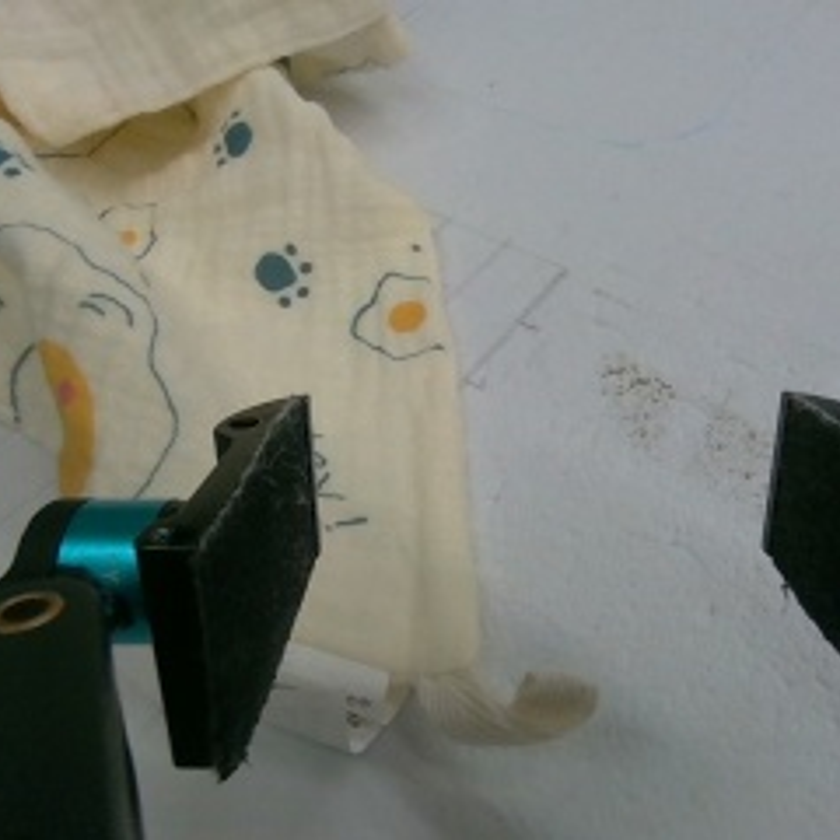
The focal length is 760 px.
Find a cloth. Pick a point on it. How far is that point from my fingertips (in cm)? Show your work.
Where the fingertips would meet: at (524, 463), depth ≈ 11.2 cm
Cloth: at (190, 271), depth ≈ 20.3 cm
Ahead = object depth − fingertip depth = 20.3 − 11.2 = 9.1 cm
Right of the fingertips ≈ -8.2 cm
Down from the fingertips ≈ -4.6 cm
Distance = √(ahead² + right² + down²) = √(9.1² + (-8.2)² + (-4.6)²) = 13.1 cm
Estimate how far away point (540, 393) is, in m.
0.18
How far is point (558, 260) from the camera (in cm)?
21.0
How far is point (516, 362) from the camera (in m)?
0.19
